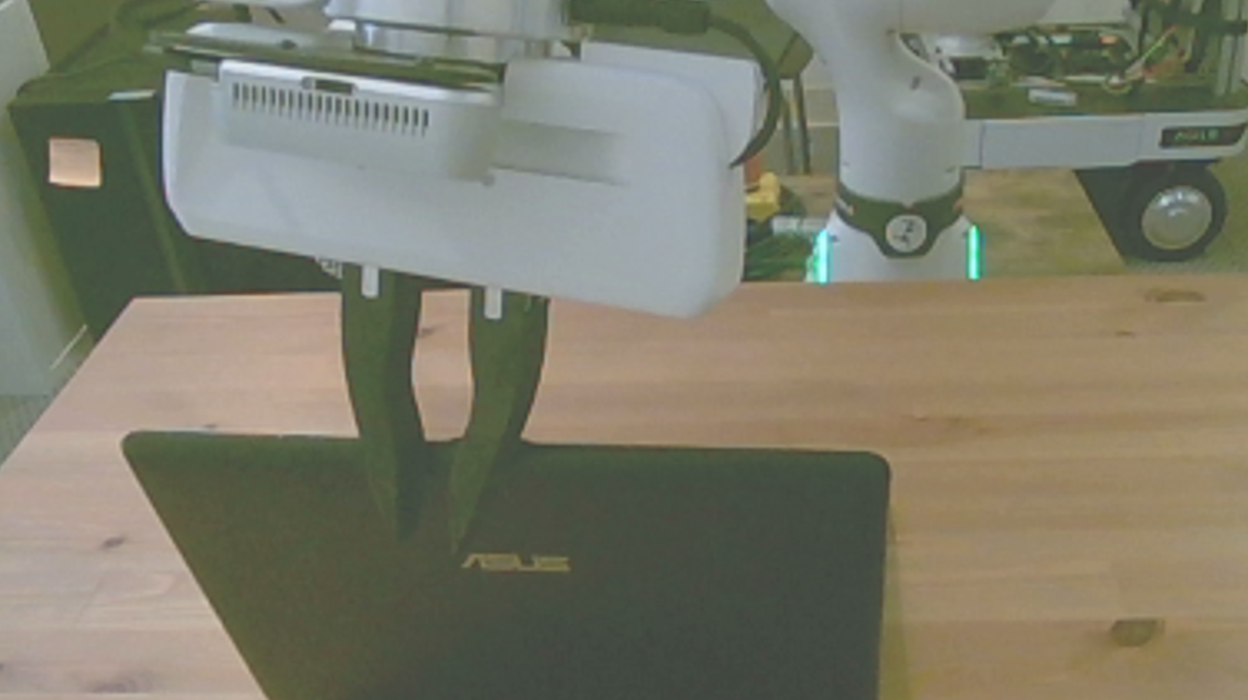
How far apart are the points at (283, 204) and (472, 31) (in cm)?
9.9
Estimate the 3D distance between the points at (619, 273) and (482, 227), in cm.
4.7
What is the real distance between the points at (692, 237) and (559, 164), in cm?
4.8
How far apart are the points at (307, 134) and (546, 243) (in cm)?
8.9
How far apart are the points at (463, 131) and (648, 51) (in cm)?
6.4
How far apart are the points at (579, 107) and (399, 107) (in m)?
0.062
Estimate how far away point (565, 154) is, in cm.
39.7
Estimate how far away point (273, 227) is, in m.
0.431
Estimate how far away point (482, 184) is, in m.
0.405
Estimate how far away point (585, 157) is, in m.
0.395
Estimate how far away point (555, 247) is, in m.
0.402
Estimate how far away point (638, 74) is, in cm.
38.2
